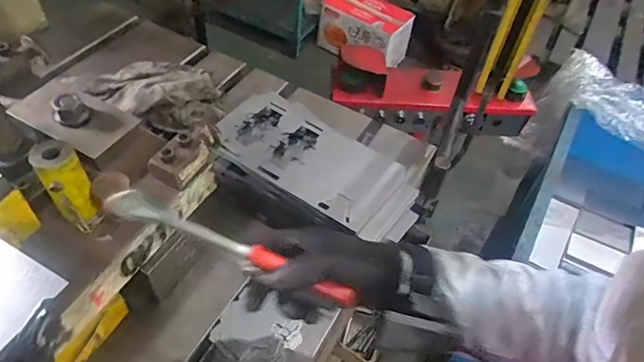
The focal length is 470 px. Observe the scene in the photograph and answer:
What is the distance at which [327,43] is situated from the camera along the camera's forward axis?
2832 mm

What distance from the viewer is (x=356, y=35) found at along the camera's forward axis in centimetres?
267.1

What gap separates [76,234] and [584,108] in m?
1.49

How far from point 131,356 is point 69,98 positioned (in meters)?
0.33

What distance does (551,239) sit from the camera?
1451 millimetres

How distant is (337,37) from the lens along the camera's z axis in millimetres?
2763

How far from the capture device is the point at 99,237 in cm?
52.3

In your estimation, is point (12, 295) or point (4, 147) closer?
point (12, 295)

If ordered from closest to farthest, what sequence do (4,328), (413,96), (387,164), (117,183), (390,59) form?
1. (4,328)
2. (117,183)
3. (387,164)
4. (413,96)
5. (390,59)

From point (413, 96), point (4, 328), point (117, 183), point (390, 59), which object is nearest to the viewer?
point (4, 328)

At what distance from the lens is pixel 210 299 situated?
609 mm

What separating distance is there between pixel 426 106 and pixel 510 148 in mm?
440

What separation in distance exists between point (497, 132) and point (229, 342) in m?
1.12

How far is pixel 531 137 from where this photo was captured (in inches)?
60.03

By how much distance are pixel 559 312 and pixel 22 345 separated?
0.42 meters

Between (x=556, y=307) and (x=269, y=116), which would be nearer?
(x=556, y=307)

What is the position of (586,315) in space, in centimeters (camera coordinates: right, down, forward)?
(21.7, 11.0, 38.3)

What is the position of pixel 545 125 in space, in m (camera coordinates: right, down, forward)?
(0.715, -0.177, 1.492)

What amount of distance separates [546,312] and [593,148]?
1551 mm

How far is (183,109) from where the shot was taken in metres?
0.81

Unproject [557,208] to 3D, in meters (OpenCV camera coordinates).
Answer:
(0.765, 0.088, 1.513)

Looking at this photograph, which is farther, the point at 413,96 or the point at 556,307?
the point at 413,96

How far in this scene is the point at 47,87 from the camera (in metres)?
0.64
